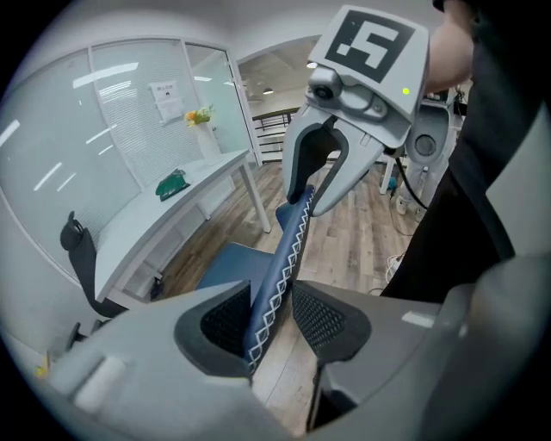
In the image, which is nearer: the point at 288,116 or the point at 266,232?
the point at 266,232

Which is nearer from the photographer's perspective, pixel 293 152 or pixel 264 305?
pixel 264 305

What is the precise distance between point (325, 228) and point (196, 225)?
61.00 inches

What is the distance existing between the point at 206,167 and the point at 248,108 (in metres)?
2.324

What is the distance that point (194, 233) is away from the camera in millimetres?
1499

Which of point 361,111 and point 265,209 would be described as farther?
point 265,209

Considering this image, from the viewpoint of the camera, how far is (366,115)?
7.5 cm

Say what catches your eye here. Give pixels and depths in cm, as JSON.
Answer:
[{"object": "backrest", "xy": [288, 250], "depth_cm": 10.9}]

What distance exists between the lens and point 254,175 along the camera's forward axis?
94.39 inches

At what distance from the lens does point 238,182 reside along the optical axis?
7.635 feet

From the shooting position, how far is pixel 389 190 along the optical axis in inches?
51.73

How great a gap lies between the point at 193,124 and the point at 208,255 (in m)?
1.133

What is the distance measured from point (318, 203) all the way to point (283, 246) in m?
0.058

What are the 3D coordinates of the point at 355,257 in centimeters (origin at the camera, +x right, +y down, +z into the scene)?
(62.2, 30.4, 87.6)

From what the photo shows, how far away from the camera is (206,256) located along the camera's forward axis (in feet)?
3.963

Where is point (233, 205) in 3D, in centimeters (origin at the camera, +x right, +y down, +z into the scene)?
(-57.7, -18.3, 177.8)

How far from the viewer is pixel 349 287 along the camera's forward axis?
2.433ft

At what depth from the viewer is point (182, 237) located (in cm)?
139.8
